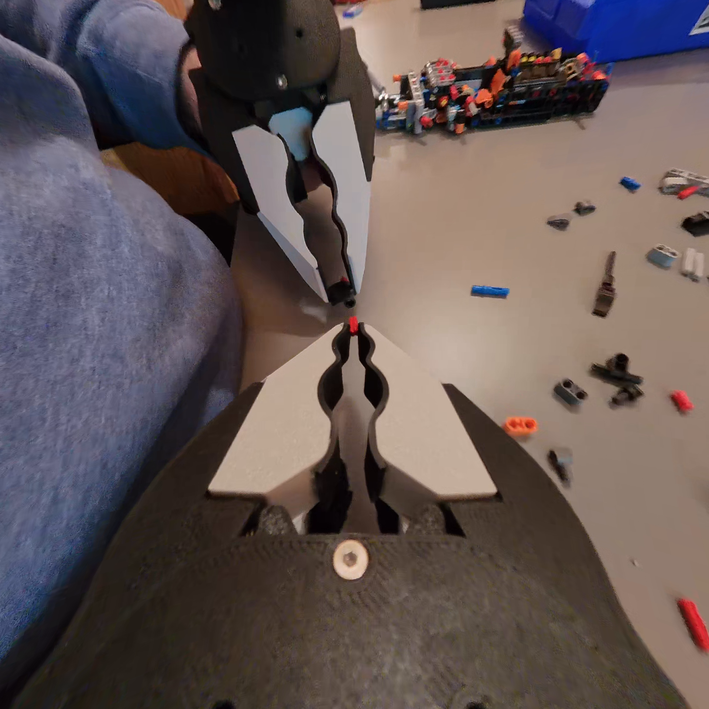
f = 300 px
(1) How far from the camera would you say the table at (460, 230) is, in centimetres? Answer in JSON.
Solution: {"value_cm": 24.1}
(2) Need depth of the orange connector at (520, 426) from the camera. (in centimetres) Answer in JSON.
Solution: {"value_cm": 15.7}
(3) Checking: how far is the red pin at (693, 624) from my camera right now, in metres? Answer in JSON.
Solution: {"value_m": 0.118}
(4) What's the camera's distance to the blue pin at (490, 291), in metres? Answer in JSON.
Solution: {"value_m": 0.204}
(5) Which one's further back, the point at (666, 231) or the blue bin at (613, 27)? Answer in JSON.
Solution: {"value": "blue bin at (613, 27)"}
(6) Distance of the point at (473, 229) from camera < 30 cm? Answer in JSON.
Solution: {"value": true}
